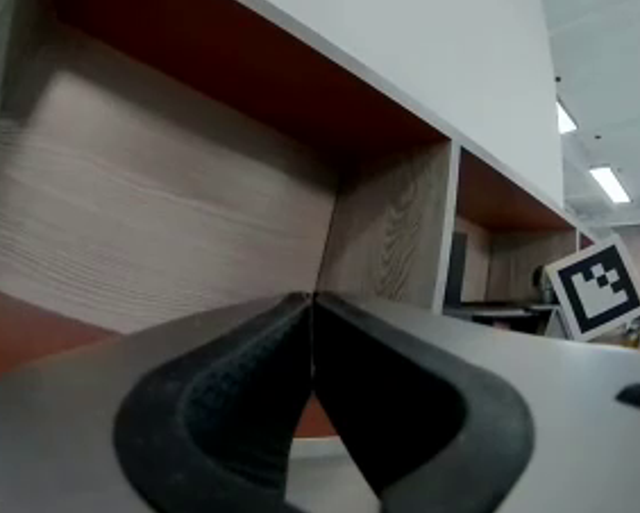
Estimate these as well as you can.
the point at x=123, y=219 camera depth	23.8 centimeters
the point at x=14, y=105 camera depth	17.7 centimeters
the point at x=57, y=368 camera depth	6.8 centimeters
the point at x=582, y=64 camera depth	184.5 centimeters
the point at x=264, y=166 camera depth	29.9 centimeters
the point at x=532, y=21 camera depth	70.5 centimeters
